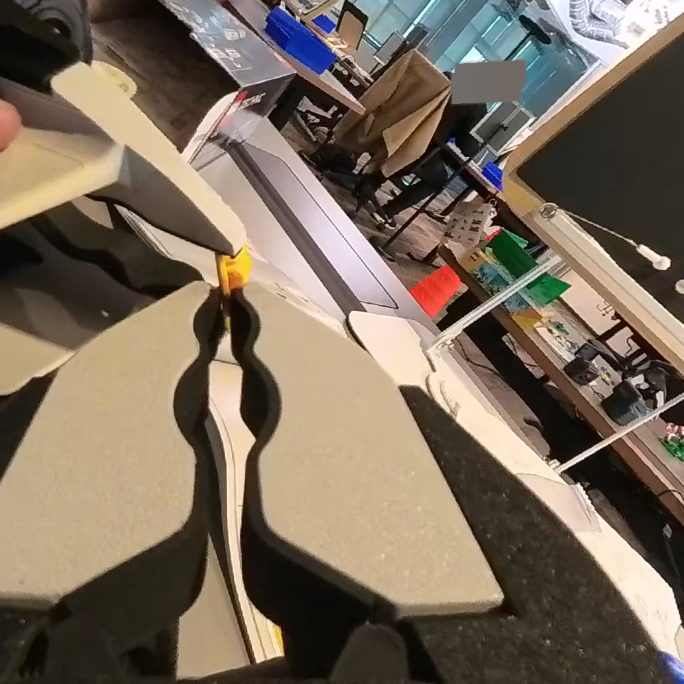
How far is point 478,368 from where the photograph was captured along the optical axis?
3902 millimetres

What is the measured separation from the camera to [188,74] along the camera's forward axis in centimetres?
48.4

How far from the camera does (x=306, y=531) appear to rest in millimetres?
73

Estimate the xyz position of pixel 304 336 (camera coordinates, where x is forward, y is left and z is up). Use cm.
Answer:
(10.8, 0.8, 0.1)

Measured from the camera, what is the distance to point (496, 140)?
4.012 m

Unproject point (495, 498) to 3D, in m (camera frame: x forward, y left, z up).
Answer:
(0.083, -0.019, -0.021)

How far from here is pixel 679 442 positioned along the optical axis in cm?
188.2

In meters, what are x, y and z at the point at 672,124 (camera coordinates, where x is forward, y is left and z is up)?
(0.521, -0.256, 0.176)

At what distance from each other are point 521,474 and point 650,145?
0.957 feet

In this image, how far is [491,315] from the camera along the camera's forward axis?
184.4 centimetres

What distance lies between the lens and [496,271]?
1.737m

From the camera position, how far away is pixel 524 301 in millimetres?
1698

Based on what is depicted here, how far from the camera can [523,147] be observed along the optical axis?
1.849 feet
